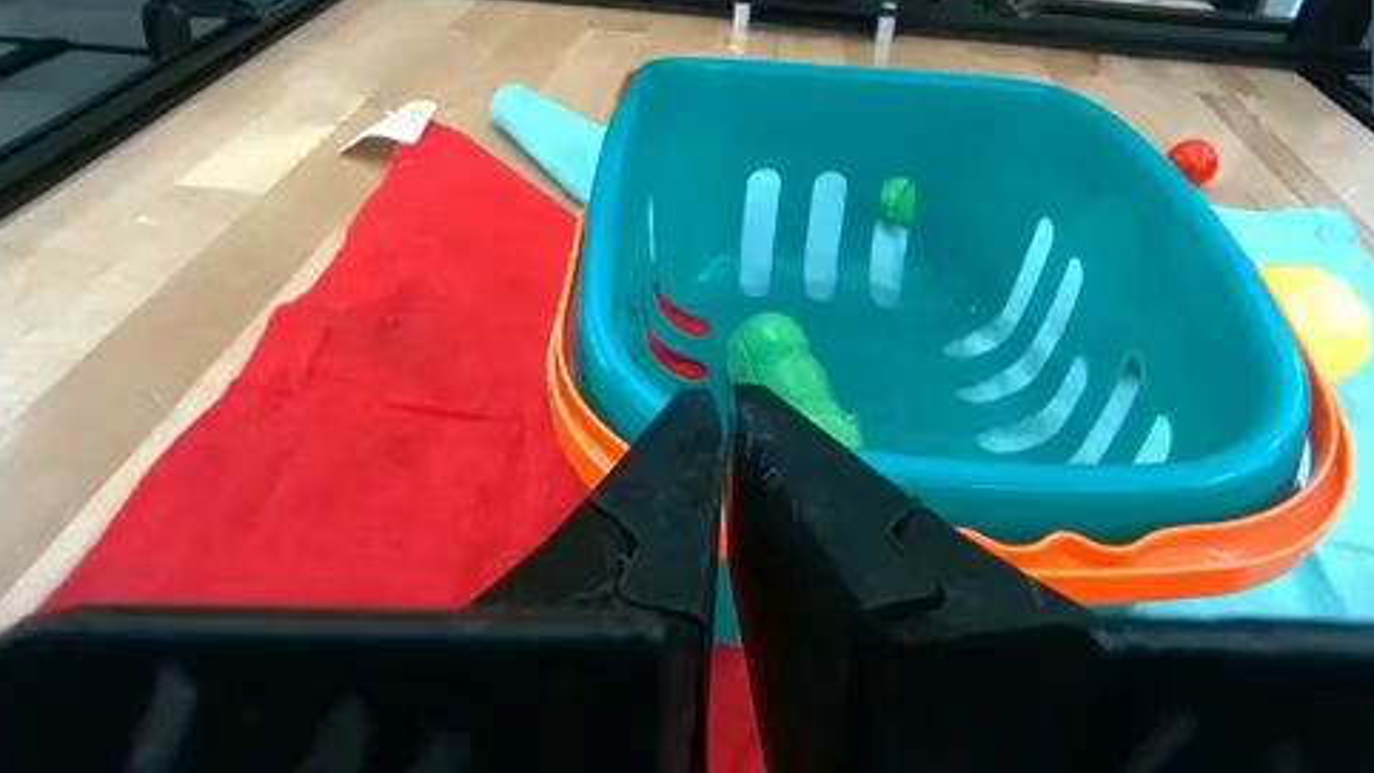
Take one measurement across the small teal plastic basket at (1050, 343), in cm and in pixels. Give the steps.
True size ≈ 15.4 cm
Edges: (586, 249), (1294, 351)
Size in the image = √((1294 - 586)² + (351 - 249)²) = 715 px
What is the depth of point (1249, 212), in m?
0.455
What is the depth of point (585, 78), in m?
0.575
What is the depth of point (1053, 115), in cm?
31.5
